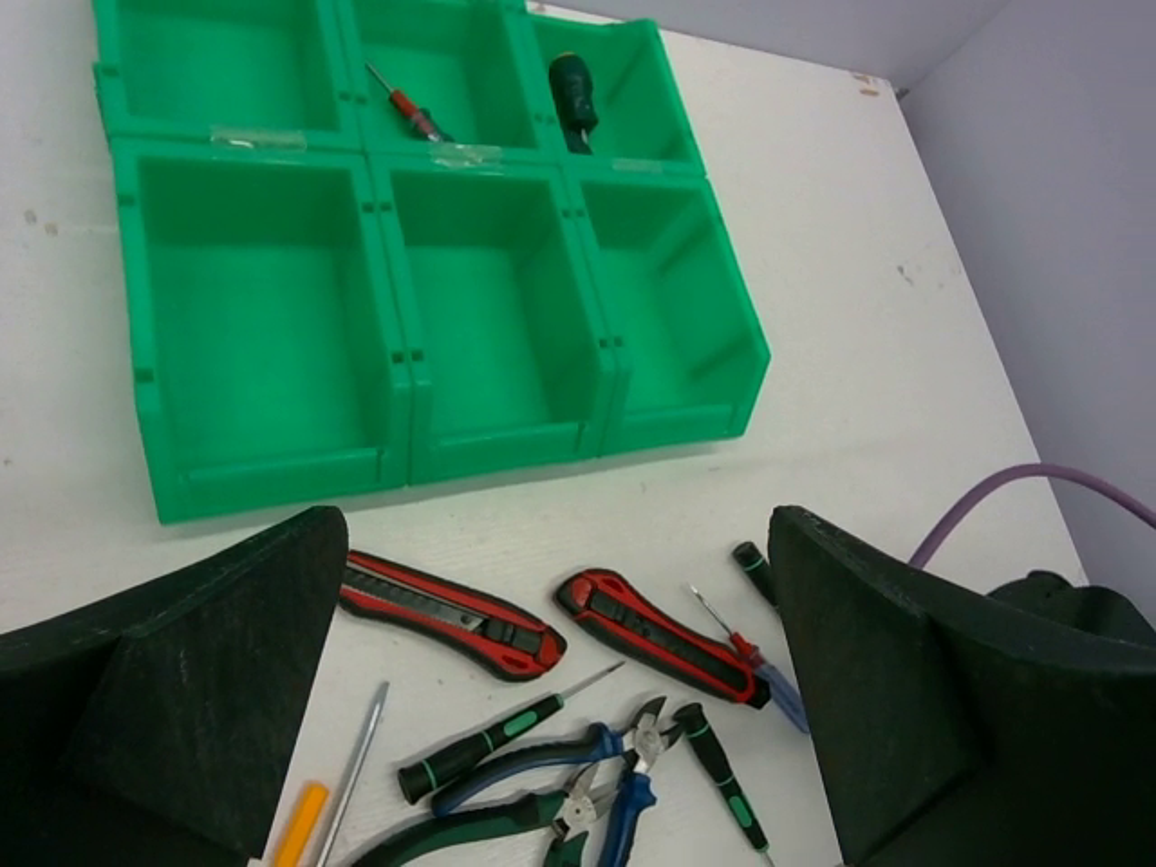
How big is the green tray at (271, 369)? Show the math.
Physical size: about 17.7 cm
Edge pixels: (249, 152), (284, 500)
Size in pixels = sqrt((284 - 249)^2 + (500 - 152)^2) = 350 px
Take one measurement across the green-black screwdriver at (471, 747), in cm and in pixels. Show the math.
Physical size: about 12.6 cm
Edge pixels: (401, 790), (594, 674)
Size in pixels = sqrt((594 - 401)^2 + (790 - 674)^2) = 225 px
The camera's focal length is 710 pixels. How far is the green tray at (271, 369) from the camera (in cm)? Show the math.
Depth = focal length * physical size / size in pixels = 710 * 17.7 / 350 = 35.9 cm
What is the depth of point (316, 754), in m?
0.349
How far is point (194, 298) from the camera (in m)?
0.391
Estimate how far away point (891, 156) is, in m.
0.755
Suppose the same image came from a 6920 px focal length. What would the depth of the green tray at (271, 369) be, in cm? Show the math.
Depth = focal length * physical size / size in pixels = 6920 * 17.7 / 350 = 350.0 cm
